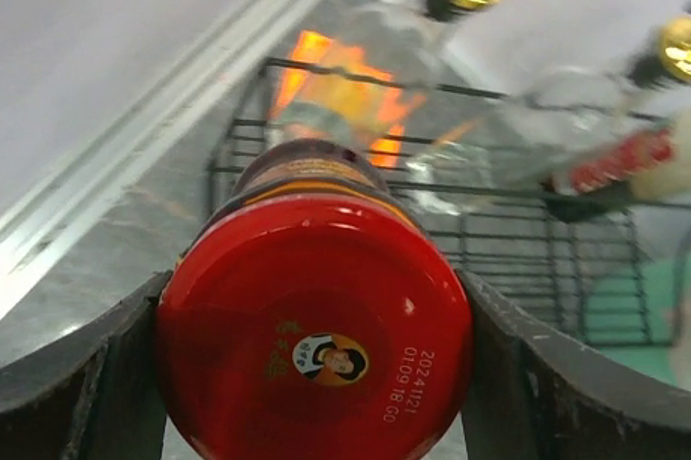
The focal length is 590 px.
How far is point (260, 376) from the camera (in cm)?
11.6
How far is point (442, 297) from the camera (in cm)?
11.5
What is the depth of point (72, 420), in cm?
7.7
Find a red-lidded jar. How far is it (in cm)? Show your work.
Location: (315, 316)
Endpoints: (194, 244), (447, 426)
Span in pixels = sqrt((447 - 194)^2 + (426 - 244)^2) = 312 px
Real span ≈ 6.3 cm
Depth = focal length * real span / span in pixels = 590 * 6.3 / 312 = 11.9 cm
